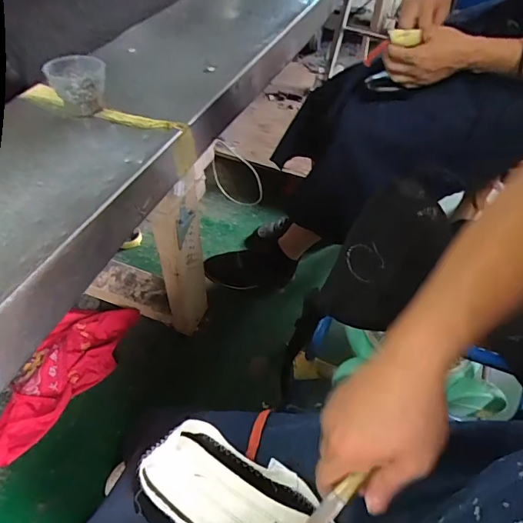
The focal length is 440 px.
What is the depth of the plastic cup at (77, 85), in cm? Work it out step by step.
Endpoints: (41, 70), (105, 70)
Actual span ~ 7.5 cm
Span in the image = 105 - 41 = 64 px
Distance from the camera = focal length * actual span / span in the image = 440 * 7.5 / 64 = 51.6 cm
